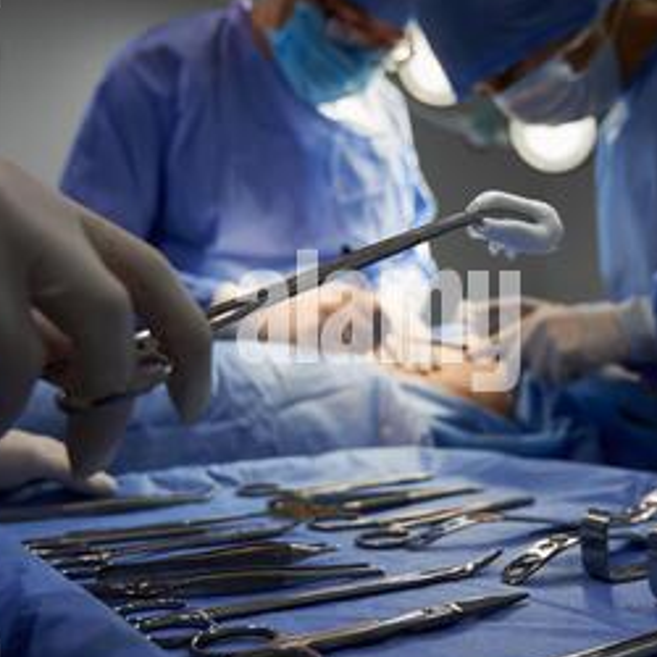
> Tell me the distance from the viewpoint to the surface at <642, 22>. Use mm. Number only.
835
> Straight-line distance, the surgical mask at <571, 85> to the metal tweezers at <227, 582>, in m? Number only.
0.606
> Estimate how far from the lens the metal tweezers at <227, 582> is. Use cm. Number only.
42.1
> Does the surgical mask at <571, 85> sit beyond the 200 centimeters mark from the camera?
No
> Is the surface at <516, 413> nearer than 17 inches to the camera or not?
No
